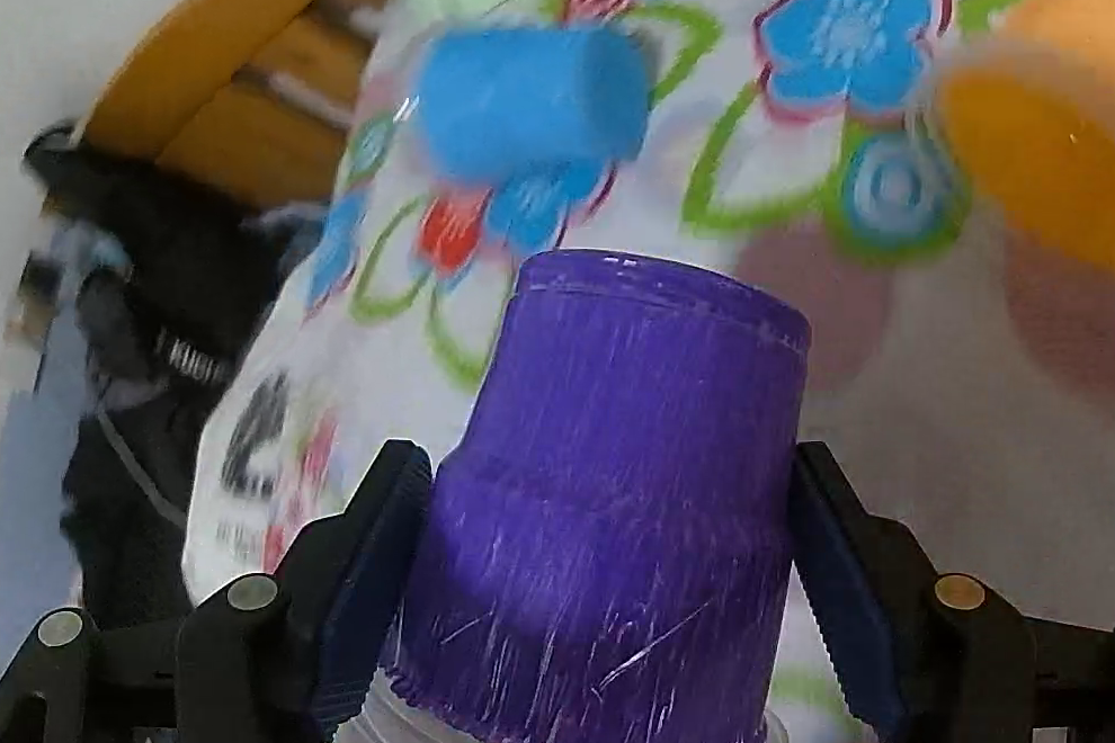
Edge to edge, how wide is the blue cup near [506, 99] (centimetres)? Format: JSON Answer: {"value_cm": 5.3}
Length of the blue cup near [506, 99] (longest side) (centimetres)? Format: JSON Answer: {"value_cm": 8.9}
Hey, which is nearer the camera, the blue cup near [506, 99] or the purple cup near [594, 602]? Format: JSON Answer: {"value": "purple cup"}
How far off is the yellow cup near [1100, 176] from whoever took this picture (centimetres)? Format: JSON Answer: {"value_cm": 13.4}
